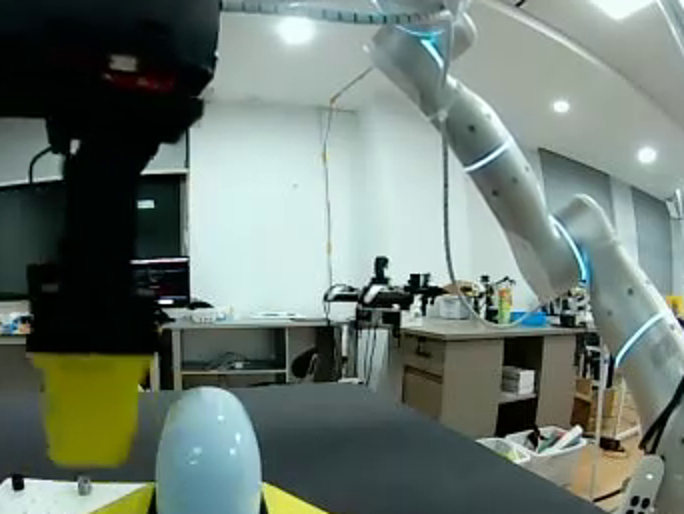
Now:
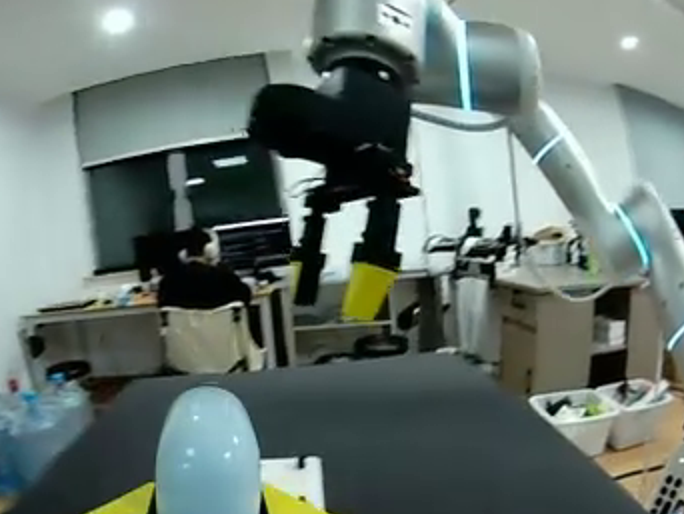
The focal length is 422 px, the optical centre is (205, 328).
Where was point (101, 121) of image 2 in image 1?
[15, 142]
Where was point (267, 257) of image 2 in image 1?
[161, 298]
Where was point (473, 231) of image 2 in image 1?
[378, 280]
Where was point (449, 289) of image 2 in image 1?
[348, 339]
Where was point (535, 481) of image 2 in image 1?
[491, 508]
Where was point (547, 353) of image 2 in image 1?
[452, 402]
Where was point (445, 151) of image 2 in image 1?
[355, 204]
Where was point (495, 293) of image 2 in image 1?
[398, 343]
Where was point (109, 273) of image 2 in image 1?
out of view
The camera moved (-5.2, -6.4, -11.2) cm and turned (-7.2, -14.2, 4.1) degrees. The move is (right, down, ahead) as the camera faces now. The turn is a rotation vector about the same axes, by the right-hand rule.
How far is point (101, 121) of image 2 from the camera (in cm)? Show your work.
In image 1: (15, 142)
Lens distortion: too large to triangulate
Estimated depth ≈ 308.3 cm
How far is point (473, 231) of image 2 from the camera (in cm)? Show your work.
In image 1: (378, 280)
Lens distortion: too large to triangulate
Estimated depth ≈ 186.5 cm
